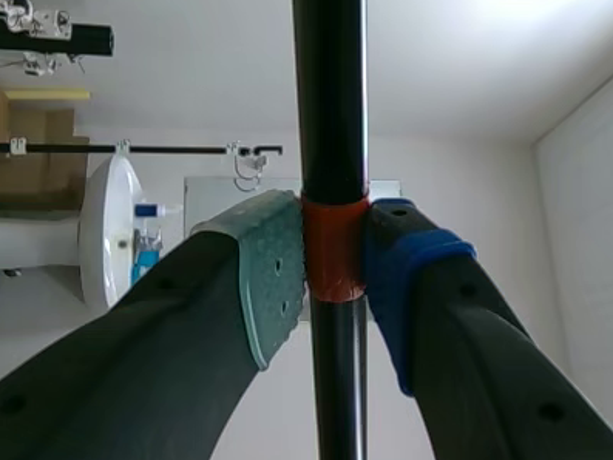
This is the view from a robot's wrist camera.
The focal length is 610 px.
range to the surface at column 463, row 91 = 2.5 meters.
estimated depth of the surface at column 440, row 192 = 2.9 meters.
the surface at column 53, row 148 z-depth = 1.7 meters.
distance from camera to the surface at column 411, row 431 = 2.7 meters.
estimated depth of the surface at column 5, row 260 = 2.3 meters.
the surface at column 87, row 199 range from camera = 2.2 meters.
